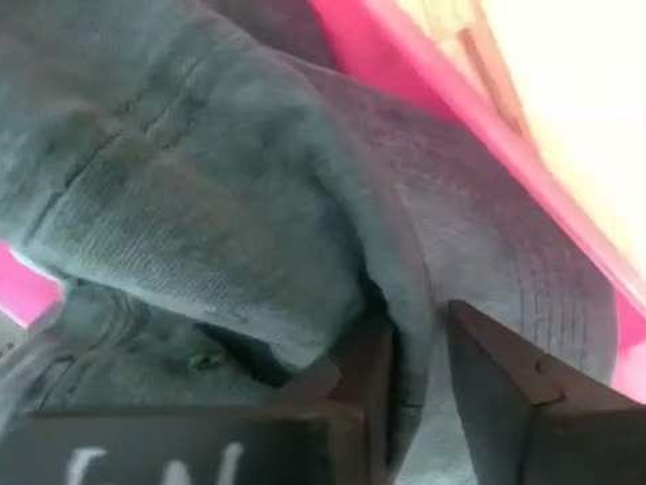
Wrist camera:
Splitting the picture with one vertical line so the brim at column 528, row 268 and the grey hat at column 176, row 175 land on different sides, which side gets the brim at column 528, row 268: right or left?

right

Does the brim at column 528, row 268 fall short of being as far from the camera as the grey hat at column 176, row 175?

no

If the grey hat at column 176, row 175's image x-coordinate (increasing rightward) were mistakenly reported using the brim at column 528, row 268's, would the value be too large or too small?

too large

